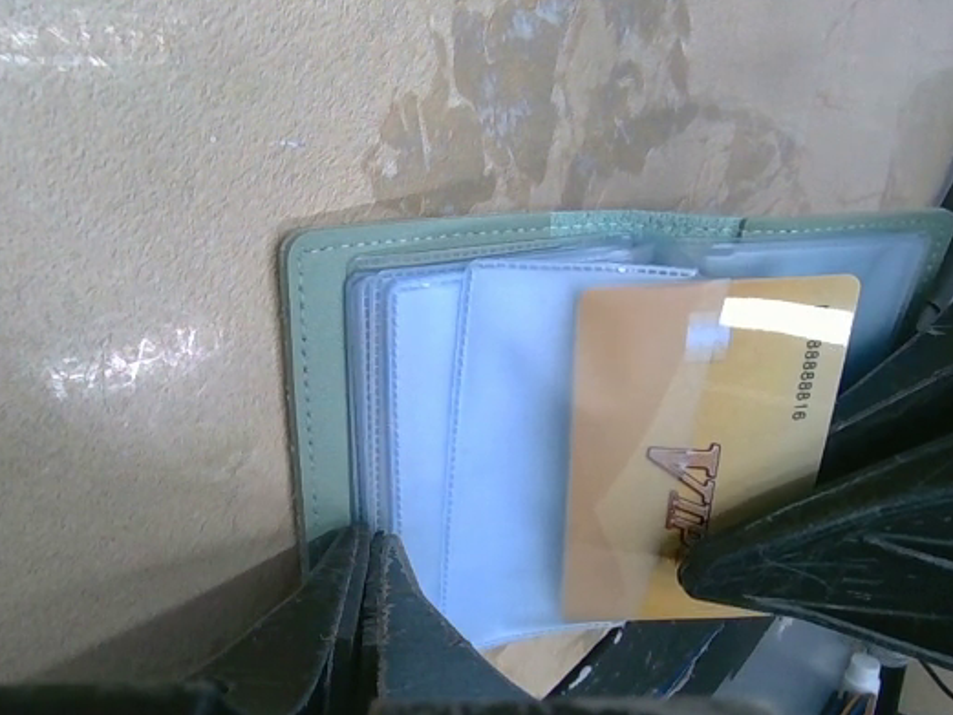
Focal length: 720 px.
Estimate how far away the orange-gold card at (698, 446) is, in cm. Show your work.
Actual size: about 5.4 cm
Edge pixels: (570, 440), (822, 452)
Apparent size = sqrt((822 - 570)^2 + (452 - 440)^2) = 252 px
Distance from the camera = focal length * actual size / apparent size = 720 * 5.4 / 252 = 15.4 cm
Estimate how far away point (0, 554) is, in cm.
10.2
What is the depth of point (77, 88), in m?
0.09
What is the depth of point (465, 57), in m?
0.14
